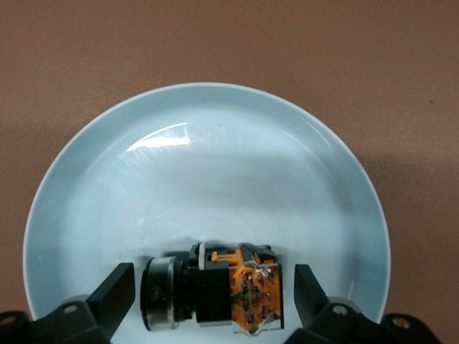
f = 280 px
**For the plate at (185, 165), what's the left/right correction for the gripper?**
0.015 meters left

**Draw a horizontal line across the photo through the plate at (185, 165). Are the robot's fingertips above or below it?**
below

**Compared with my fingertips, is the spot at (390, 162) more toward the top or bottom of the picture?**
top

